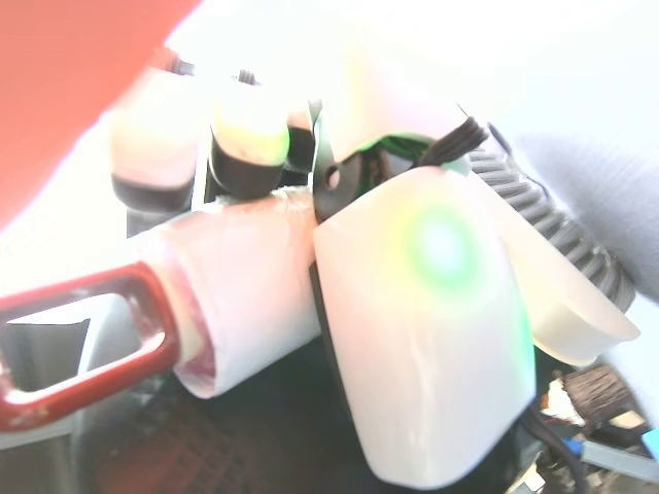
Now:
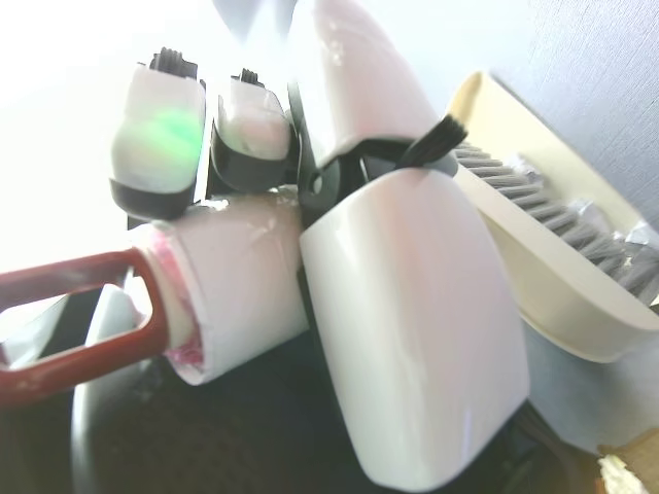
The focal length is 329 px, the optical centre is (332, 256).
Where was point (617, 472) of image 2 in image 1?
[558, 391]
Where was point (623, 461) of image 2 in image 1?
[565, 384]
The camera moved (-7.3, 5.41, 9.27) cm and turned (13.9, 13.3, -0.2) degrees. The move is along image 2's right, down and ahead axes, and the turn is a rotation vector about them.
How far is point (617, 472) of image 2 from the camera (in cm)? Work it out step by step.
In image 1: (558, 391)
Lens distortion: too large to triangulate
Depth ≈ 26.0 cm
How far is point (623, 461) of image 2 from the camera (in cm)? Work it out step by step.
In image 1: (565, 384)
Lens distortion: too large to triangulate
Depth ≈ 26.1 cm
